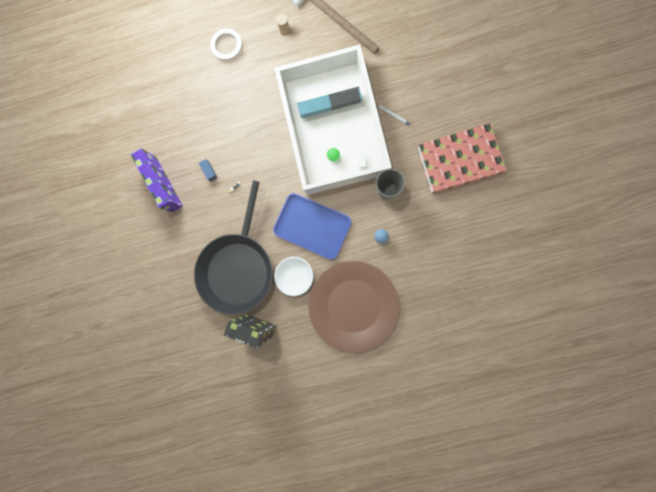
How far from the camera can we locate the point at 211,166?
122.3 centimetres

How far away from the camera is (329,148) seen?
121.0cm

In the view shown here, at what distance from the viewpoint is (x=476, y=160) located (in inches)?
44.97

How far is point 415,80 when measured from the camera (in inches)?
47.53

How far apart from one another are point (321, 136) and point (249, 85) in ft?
0.953

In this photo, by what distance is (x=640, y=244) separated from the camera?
3.671ft

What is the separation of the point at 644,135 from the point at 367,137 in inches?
31.62

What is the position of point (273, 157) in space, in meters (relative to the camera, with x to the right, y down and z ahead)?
(-0.171, -0.277, 1.225)

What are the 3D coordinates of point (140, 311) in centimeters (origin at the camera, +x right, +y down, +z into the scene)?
(-58.7, 20.4, 122.3)

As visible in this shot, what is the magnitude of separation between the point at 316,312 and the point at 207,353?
35.9cm

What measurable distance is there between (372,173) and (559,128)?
57.7cm

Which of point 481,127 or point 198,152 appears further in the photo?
point 198,152

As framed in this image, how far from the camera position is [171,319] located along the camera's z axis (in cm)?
121.3

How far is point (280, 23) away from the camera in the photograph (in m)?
1.195

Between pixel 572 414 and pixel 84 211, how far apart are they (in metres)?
1.597

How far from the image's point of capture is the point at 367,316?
1.161 metres

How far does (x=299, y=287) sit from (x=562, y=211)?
80.4cm

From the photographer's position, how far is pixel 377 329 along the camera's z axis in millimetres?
1151

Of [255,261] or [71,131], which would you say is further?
[71,131]

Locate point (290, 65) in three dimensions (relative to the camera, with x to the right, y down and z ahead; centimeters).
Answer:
(-11.1, -53.9, 116.5)
